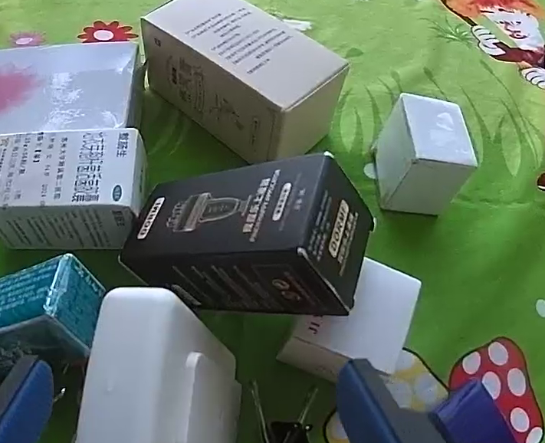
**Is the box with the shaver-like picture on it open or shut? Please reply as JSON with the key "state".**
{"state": "shut"}

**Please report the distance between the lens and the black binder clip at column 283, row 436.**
The camera sees the black binder clip at column 283, row 436 at a depth of 15.8 cm.

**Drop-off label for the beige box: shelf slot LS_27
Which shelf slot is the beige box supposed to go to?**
The beige box should go to shelf slot LS_27.

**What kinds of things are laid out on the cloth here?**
Various boxes and a white plastic object

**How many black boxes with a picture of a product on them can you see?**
Just one

